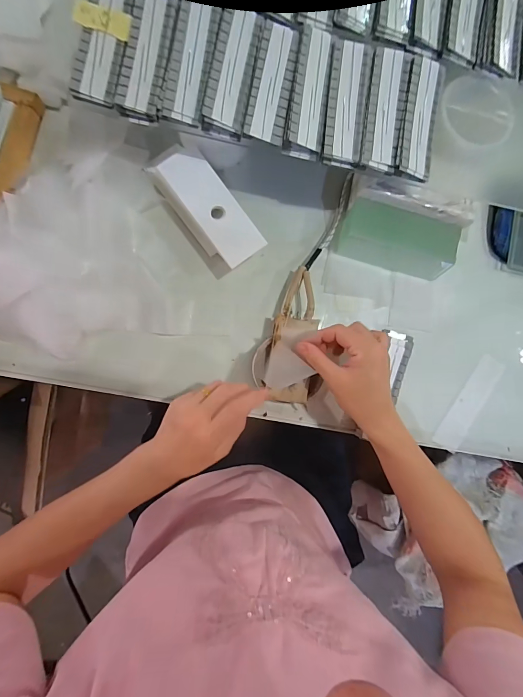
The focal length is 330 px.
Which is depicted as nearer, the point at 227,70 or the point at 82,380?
the point at 227,70

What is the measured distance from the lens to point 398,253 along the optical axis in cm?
43.3

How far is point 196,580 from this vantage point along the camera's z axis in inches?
10.09

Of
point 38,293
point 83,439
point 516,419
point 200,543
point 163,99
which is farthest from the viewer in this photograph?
point 83,439

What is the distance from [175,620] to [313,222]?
43.6cm

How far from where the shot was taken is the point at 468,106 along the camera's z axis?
1.223ft

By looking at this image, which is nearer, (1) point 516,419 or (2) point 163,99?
(2) point 163,99

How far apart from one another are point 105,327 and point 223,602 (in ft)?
1.02

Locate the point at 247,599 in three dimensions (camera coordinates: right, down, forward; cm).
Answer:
(-1.1, 19.0, 25.0)

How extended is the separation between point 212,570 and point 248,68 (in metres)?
0.48

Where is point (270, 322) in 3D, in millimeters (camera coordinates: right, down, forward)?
(12, -34, 431)

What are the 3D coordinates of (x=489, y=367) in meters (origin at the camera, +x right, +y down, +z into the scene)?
(0.317, 0.027, 0.459)

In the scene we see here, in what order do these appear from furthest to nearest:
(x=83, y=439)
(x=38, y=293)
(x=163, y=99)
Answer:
1. (x=83, y=439)
2. (x=38, y=293)
3. (x=163, y=99)

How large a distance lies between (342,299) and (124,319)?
0.28 m

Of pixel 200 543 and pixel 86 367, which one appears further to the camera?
pixel 86 367

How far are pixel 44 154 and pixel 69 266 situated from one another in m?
0.16

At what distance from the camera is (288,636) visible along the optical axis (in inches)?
9.04

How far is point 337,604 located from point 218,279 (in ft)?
1.18

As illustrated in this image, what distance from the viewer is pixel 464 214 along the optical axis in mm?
396

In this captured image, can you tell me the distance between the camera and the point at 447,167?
38.4 cm

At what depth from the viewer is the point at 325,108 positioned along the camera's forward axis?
0.35 metres

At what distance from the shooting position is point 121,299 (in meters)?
0.40

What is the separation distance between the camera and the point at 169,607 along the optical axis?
0.23 metres
